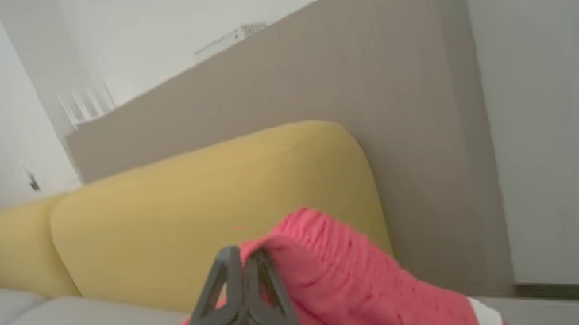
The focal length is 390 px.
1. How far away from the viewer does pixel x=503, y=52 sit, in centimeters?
95 cm
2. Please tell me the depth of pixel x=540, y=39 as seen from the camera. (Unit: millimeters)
910 mm
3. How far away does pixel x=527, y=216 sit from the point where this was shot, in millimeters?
1028 mm
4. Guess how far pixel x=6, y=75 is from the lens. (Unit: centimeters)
164 cm
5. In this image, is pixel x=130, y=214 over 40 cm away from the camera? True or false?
true
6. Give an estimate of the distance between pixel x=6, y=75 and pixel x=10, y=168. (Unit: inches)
26 in
